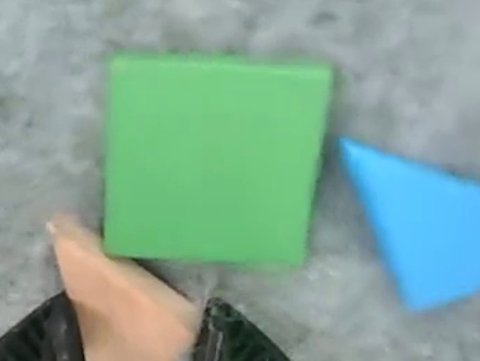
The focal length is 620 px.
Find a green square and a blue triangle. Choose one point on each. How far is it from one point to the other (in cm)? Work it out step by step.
Green square: at (216, 161), depth ≈ 10.7 cm
Blue triangle: at (447, 236), depth ≈ 10.8 cm
Offset in the image plane ≈ 4.2 cm
Depth offset = 10.8 - 10.7 = 0.1 cm
Distance = √(offset in the image plane² + depth offset²) = √(4.2² + 0.1²) = 4.2 cm
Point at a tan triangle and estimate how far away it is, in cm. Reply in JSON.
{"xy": [118, 360], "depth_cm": 12.1}
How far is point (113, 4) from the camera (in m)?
0.10
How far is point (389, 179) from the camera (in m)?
0.10
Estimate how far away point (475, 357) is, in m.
0.13
